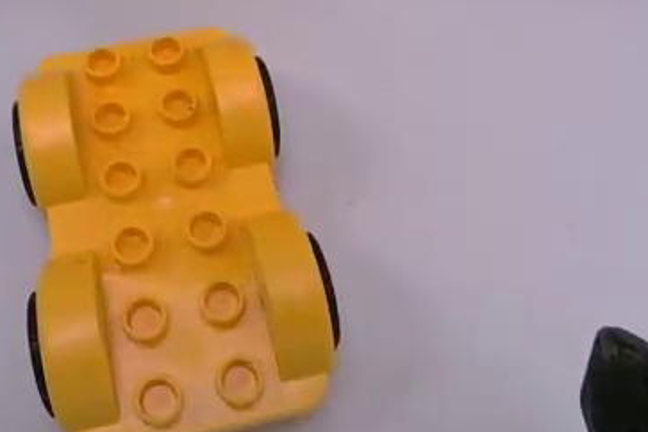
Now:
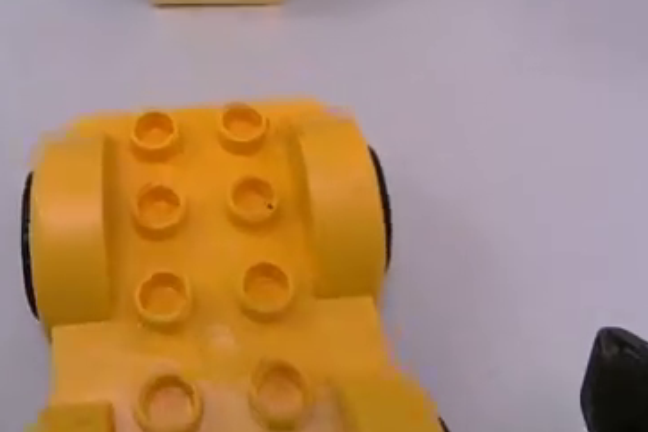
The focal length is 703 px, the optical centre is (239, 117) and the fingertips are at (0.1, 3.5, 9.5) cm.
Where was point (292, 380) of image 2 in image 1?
[214, 221]
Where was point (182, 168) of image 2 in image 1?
[125, 88]
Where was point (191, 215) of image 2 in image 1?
[135, 120]
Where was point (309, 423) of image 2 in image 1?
[227, 248]
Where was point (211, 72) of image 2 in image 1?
[147, 10]
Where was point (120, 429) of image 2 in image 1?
[102, 264]
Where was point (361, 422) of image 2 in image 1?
[254, 241]
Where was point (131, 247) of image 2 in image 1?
[94, 146]
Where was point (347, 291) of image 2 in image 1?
[248, 162]
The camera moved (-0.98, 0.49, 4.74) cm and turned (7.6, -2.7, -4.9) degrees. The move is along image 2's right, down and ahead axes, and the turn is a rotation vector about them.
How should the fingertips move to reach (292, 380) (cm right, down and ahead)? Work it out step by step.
In image 1: (214, 221)
Lens distortion: small
Without the rotation = (214, 221) rotated by (-7.6, 2.7, 4.9) degrees = (234, 317)
Disparity in y = 317 - 380 = -63 px
Pixels from centre = 317 - 117 = 200 px
Depth = (focal length * move down - pixels from centre * move ahead) / disparity = (703 * 0.49 - 200 * 4.74) / (-63) = (344.47 - 948) / (-63) = -603.53 / (-63) = 9.6 cm
Right of the camera = (x - centre x) * depth / focal length = (292 - 239) * 9.6 / 703 = 0.7 cm
Down from the camera = (y - centre y) * depth / focal length = (380 - 117) * 9.6 / 703 = 3.6 cm
Offset = (right, down, depth) - fingertips = (0.7, 3.6, 9.6) - (0.1, 3.5, 9.5) = (0.6, 0.1, 0.1) cm
Between the fingers? yes
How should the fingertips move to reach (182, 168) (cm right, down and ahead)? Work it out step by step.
In image 1: (125, 88)
Lens distortion: small
Without the rotation = (125, 88) rotated by (-7.6, 2.7, 4.9) degrees = (157, 173)
Disparity in x = 157 - 182 = -25 px
Pixels from centre = 157 - 239 = -82 px
Depth = (focal length * move right - pixels from centre * move ahead) / disparity = (703 * (-0.98) - (-82) * 4.74) / (-25) = (-688.94 - (-388.68)) / (-25) = -300.26 / (-25) = 12.0 cm
Right of the camera = (x - centre x) * depth / focal length = (182 - 239) * 12.0 / 703 = -1.0 cm
Down from the camera = (y - centre y) * depth / focal length = (168 - 117) * 12.0 / 703 = 0.9 cm
Offset = (right, down, depth) - fingertips = (-1.0, 0.9, 12.0) - (0.1, 3.5, 9.5) = (-1.1, -2.6, 2.5) cm
Between the fingers? no
